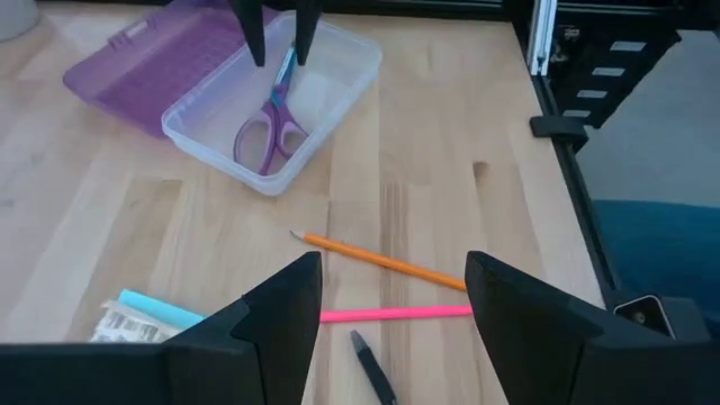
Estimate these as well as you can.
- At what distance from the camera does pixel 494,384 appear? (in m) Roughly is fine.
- 0.26 metres.
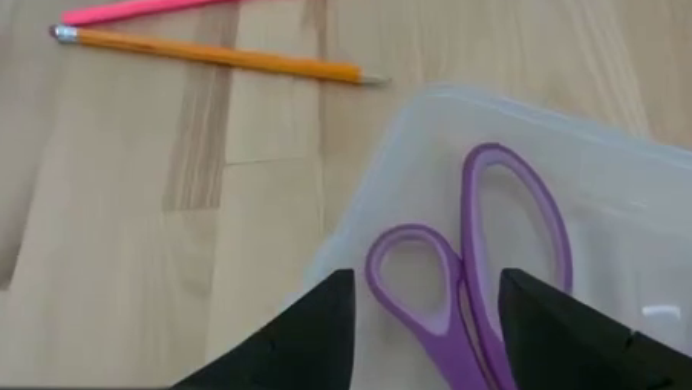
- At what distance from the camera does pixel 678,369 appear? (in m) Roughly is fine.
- 0.06 metres.
